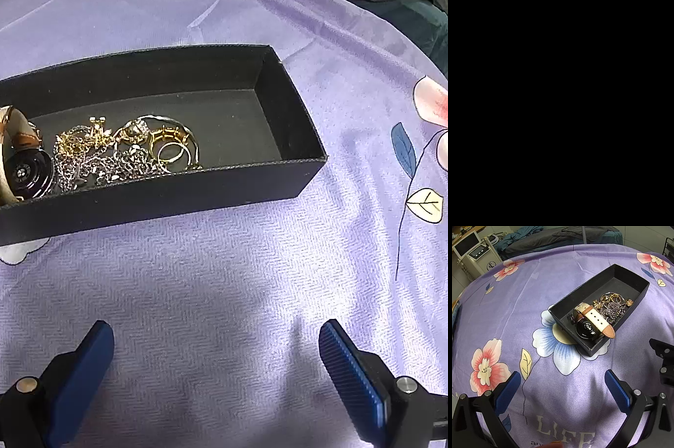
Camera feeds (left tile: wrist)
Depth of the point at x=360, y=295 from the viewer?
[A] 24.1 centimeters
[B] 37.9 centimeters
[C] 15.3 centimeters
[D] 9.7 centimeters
C
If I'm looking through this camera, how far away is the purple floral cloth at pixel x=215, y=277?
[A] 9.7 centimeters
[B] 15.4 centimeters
B
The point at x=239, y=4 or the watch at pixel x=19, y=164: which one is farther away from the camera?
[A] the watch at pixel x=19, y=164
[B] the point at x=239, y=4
B
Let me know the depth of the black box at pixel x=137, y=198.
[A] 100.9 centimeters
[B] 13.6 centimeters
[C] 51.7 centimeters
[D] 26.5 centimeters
B
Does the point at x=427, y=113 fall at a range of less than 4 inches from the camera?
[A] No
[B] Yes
A
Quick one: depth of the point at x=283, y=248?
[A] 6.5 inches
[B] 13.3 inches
A
